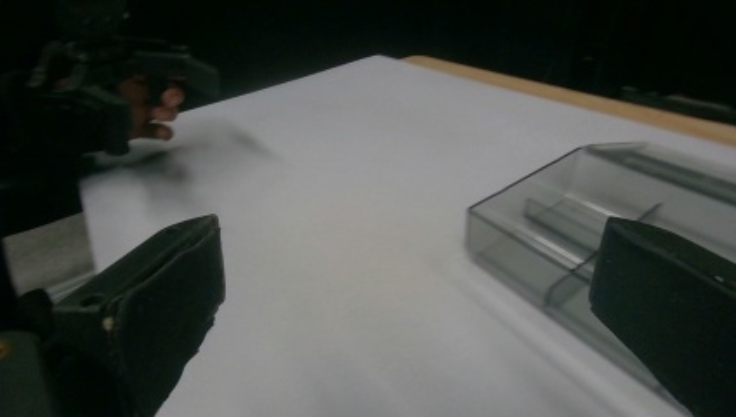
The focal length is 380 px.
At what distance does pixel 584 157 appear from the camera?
0.919 feet

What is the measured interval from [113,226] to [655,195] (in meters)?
0.424

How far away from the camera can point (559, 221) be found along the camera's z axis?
0.891 ft

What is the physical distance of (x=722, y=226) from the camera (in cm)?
22.7

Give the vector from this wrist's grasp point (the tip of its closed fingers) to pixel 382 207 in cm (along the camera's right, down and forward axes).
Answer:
(0.5, -1.0, 20.4)

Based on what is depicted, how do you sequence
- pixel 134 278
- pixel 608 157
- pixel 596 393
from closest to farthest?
pixel 134 278 → pixel 596 393 → pixel 608 157

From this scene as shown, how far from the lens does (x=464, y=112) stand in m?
0.458

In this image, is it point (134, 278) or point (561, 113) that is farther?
point (561, 113)

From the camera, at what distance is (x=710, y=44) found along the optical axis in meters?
1.208

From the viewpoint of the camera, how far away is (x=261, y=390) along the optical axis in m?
0.197

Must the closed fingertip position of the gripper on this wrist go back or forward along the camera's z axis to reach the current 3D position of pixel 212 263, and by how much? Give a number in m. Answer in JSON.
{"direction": "back", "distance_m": 0.032}

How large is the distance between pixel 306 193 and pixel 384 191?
0.233 ft

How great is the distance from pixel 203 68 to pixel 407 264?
0.260 m

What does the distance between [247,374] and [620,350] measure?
0.192 metres

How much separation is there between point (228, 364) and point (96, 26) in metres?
0.311

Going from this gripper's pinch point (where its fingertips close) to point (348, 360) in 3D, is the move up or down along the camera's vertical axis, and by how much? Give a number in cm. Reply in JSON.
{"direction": "down", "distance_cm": 7.5}

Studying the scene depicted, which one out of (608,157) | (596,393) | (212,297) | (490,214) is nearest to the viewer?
(212,297)

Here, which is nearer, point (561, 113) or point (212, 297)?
point (212, 297)

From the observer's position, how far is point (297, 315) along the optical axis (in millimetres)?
234

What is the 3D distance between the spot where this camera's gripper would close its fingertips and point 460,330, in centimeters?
12.8

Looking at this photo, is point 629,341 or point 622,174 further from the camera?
point 622,174

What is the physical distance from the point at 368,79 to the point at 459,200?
0.347m

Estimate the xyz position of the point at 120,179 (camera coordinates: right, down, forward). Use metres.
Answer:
(-0.260, -0.031, 0.396)

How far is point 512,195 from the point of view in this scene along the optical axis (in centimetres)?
25.3

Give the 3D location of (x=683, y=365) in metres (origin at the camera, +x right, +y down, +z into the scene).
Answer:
(0.058, 0.029, 0.068)

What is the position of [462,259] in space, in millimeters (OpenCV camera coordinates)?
(67, 35, 261)

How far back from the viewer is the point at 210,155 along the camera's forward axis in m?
0.422
